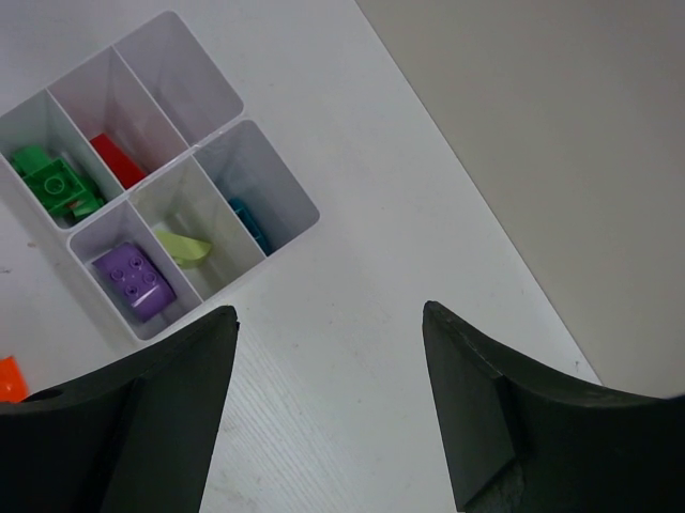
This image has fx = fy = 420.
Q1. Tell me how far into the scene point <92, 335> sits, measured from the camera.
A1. Estimated at 34.3 cm.

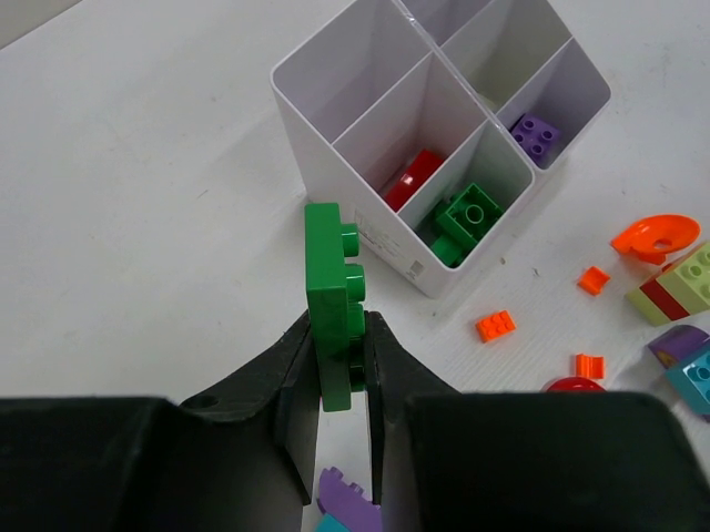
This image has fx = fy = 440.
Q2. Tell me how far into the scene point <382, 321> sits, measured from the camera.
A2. Estimated at 13.0 cm.

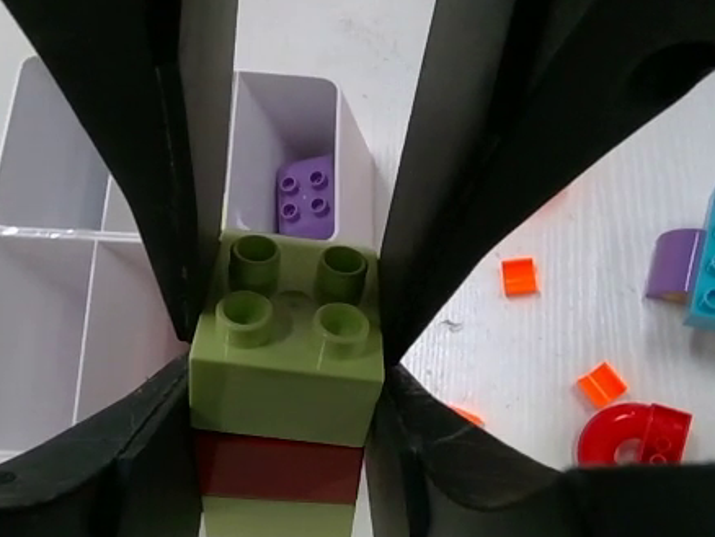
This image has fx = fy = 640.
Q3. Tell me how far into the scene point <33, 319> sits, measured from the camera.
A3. Estimated at 29.3 cm.

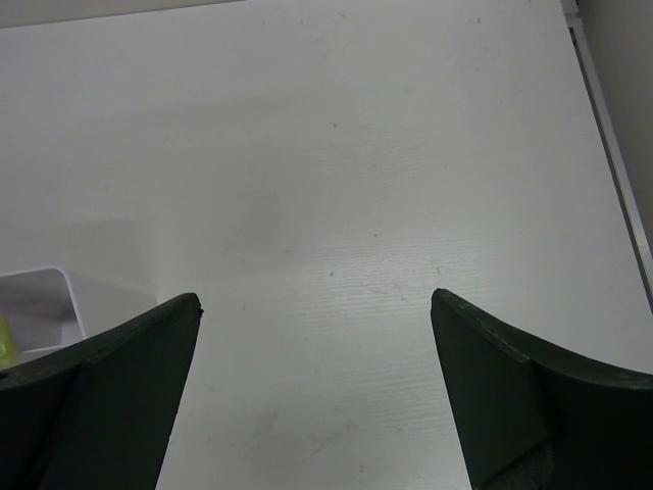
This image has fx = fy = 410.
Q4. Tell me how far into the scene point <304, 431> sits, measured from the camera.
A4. Estimated at 34.7 cm.

